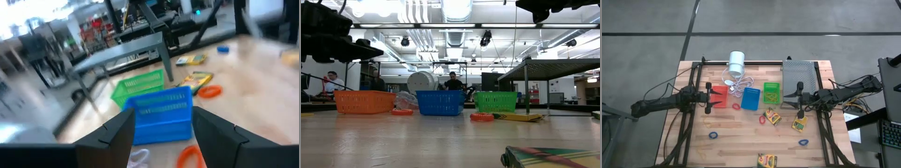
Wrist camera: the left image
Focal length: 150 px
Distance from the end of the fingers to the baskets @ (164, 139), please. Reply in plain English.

About 19.1 centimetres straight-line.

